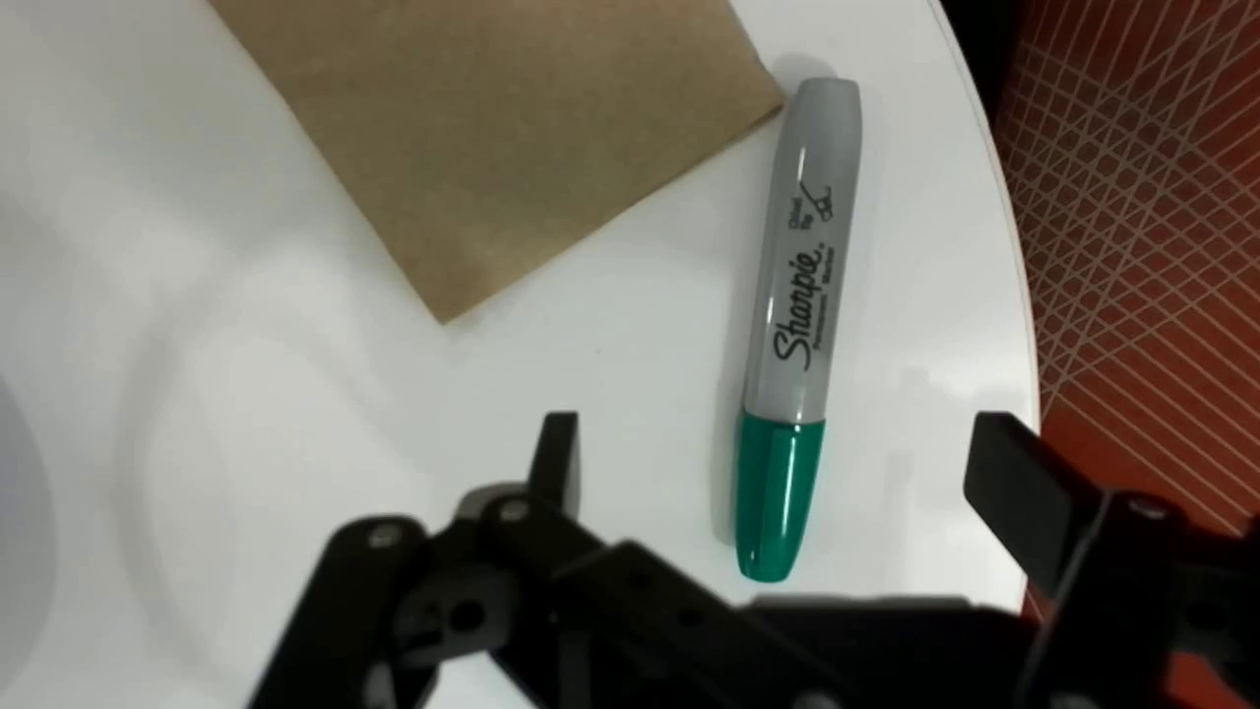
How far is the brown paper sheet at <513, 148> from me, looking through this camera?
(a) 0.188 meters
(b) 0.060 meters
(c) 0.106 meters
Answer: (a)
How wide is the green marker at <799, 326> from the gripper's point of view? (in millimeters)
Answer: 22 millimeters
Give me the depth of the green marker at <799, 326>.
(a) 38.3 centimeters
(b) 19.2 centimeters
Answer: (b)
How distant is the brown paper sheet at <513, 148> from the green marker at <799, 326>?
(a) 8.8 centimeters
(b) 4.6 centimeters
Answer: (a)
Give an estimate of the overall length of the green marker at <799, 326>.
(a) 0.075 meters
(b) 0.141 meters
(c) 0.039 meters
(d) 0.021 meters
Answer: (b)
